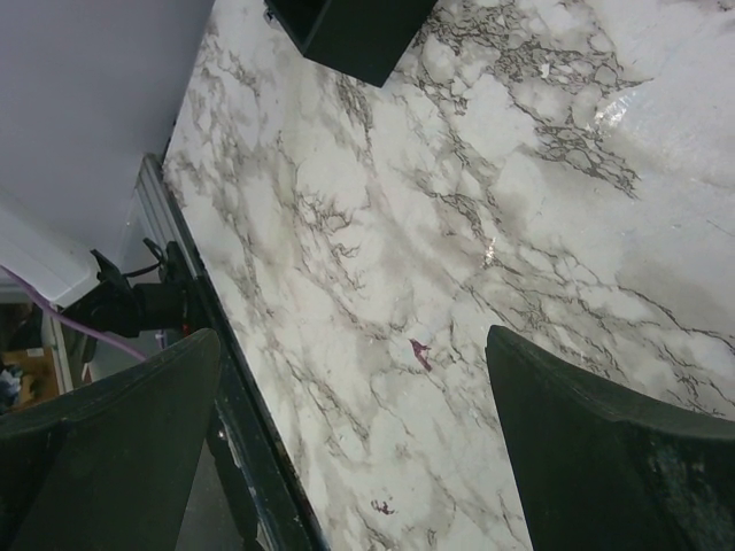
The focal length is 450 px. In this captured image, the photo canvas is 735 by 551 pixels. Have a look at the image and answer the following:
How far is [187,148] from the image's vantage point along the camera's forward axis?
2.057 feet

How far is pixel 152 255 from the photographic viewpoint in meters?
0.722

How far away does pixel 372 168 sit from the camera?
0.363m

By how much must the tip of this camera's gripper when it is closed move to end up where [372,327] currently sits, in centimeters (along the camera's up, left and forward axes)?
(-2.0, -0.8, 21.5)

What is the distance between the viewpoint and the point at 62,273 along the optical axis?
472mm

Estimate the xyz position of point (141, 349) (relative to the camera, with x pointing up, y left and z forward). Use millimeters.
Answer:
(-121, 385, 753)

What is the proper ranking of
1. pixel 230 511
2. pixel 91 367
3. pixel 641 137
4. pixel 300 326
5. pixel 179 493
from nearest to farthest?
pixel 179 493 → pixel 641 137 → pixel 300 326 → pixel 230 511 → pixel 91 367

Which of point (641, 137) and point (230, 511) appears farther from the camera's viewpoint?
point (230, 511)

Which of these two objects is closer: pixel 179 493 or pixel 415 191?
pixel 179 493

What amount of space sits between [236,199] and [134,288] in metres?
0.180

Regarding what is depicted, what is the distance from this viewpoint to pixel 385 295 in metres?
0.354

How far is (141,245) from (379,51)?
592 millimetres

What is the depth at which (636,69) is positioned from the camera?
226 millimetres

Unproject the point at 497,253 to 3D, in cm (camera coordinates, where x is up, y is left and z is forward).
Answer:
(1.6, -8.0, 28.3)

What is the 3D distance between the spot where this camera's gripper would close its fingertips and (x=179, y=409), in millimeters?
57

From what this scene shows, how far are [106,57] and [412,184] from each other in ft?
1.748

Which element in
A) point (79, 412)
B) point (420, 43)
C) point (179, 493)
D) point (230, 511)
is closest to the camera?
point (79, 412)

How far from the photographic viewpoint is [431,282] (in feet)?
1.052

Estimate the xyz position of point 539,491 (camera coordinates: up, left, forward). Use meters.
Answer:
(-0.049, -0.039, 0.102)

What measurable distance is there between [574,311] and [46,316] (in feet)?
9.105

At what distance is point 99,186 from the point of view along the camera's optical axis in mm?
743

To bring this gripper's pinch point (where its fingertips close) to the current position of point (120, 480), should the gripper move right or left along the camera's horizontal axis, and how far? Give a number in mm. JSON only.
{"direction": "left", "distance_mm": 43}

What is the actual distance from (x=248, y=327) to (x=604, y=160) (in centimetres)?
39.4

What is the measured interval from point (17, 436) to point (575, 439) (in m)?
0.093

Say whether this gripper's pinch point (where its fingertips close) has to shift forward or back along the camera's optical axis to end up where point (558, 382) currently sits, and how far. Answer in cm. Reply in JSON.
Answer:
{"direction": "back", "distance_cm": 5.5}

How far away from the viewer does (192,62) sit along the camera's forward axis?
2.181 ft

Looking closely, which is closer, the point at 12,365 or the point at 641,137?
the point at 641,137
